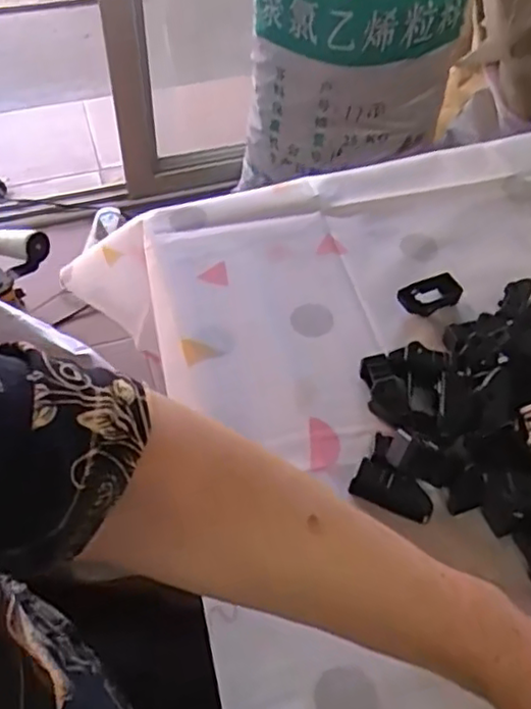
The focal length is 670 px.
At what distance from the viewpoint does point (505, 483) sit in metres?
0.410

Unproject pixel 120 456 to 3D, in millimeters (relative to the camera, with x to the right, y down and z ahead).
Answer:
(-61, 42, 288)

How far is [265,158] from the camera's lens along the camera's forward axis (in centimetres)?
118.8

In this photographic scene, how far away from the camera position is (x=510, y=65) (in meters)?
1.049

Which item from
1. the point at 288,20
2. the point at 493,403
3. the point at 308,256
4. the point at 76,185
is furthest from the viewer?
the point at 76,185

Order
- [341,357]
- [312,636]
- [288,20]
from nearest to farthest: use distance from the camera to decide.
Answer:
[312,636]
[341,357]
[288,20]

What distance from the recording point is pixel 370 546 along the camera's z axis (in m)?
0.326

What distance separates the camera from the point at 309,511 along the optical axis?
31.8 cm

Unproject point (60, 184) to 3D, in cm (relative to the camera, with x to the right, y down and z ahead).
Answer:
(-45.8, -38.0, 144.0)

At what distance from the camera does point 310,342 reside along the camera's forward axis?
1.673 feet

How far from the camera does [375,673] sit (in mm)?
382

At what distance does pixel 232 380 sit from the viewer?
1.591ft

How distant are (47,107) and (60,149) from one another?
0.204m

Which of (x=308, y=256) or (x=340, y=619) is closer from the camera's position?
(x=340, y=619)

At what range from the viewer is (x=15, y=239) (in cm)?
115.9

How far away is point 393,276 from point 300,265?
0.249 ft

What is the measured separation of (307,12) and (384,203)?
0.509 m

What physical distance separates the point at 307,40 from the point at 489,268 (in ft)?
1.967

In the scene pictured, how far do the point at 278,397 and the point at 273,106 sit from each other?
747 mm

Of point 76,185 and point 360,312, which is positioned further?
point 76,185

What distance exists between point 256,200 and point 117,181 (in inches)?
38.35

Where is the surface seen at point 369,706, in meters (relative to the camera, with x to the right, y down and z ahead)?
(0.053, 0.179, 0.375)

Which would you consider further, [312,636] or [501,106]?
[501,106]
